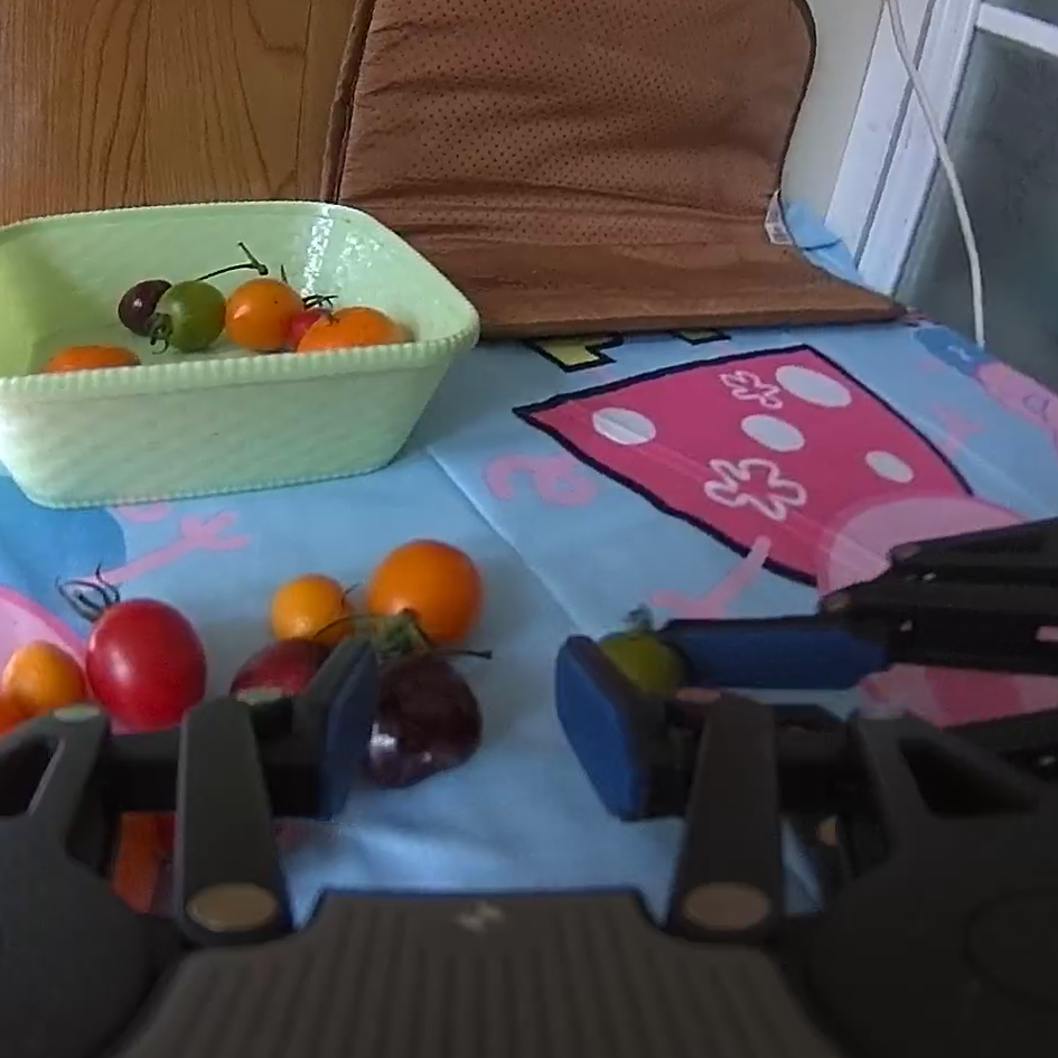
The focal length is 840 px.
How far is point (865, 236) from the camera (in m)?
0.68
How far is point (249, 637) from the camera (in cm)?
21.0
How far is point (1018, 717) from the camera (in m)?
0.12
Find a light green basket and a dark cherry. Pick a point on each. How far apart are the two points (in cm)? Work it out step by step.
Light green basket: at (225, 419), depth ≈ 23.2 cm
Dark cherry: at (431, 722), depth ≈ 16.8 cm
Offset in the image plane ≈ 9.2 cm
Depth offset = 23.2 - 16.8 = 6.4 cm
Straight-line distance = √(offset in the image plane² + depth offset²) = √(9.2² + 6.4²) = 11.2 cm
